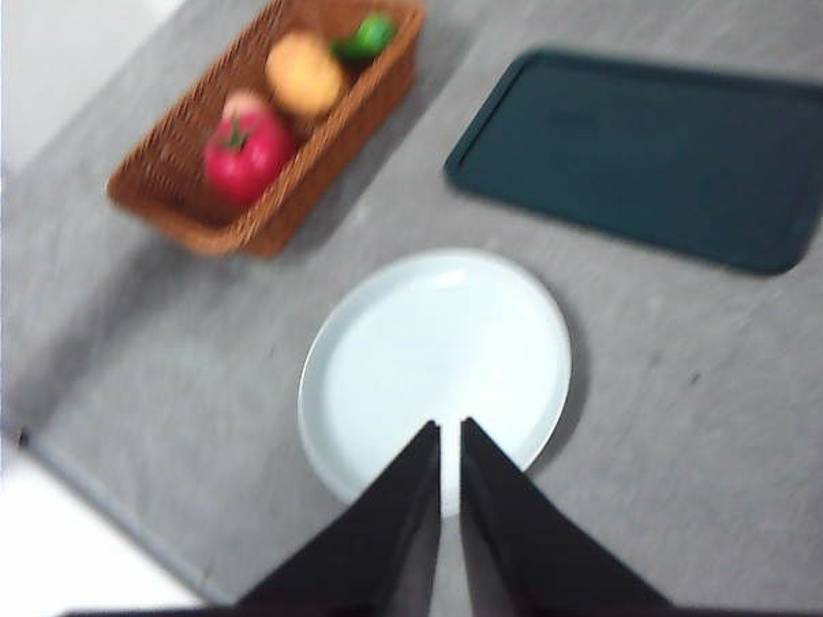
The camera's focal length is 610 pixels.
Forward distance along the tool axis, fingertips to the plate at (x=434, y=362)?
about 10.6 inches
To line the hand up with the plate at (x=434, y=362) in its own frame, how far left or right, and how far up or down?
left by 0.4 inches; down by 4.9 inches
